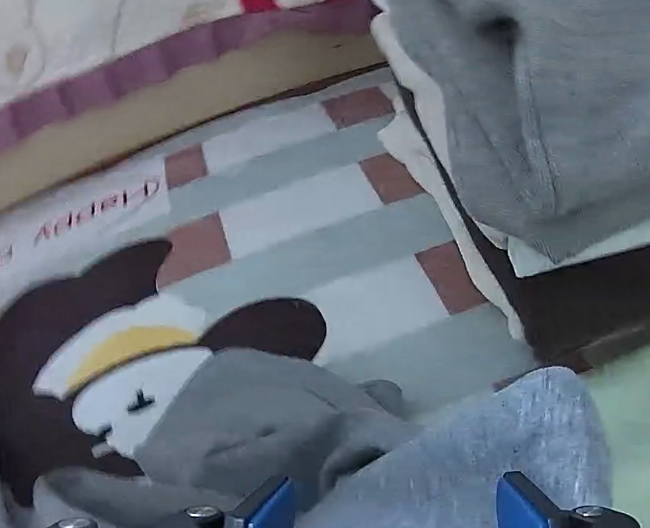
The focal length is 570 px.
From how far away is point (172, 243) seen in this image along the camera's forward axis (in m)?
0.512

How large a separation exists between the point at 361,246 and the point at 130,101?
1.124ft

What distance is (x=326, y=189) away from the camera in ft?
1.680

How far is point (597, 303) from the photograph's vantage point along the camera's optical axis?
0.308 metres

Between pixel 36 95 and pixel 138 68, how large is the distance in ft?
0.398

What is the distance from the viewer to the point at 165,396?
395 mm

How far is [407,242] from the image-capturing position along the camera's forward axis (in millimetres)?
445

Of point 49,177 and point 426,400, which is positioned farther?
point 49,177

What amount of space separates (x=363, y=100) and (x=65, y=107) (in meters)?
0.339

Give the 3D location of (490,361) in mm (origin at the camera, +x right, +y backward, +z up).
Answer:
(109, -356, -63)

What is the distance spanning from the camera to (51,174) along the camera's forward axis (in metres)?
0.627

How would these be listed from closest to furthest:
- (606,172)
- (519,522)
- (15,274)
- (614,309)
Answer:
(519,522), (606,172), (614,309), (15,274)

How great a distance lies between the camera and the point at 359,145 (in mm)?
547

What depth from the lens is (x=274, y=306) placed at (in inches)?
16.95

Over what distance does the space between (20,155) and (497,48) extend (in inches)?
21.68

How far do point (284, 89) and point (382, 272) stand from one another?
324 millimetres

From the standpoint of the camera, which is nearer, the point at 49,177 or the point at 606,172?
the point at 606,172

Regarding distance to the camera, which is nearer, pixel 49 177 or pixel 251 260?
pixel 251 260

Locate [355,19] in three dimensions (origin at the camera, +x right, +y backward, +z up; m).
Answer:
(0.028, -0.604, 0.282)

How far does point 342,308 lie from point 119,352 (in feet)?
0.617

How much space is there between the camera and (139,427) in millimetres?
382

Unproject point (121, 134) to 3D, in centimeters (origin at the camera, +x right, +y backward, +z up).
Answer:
(-24.3, -62.7, 15.7)

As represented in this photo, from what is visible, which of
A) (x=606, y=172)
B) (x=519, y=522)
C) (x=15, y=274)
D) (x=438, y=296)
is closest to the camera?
(x=519, y=522)
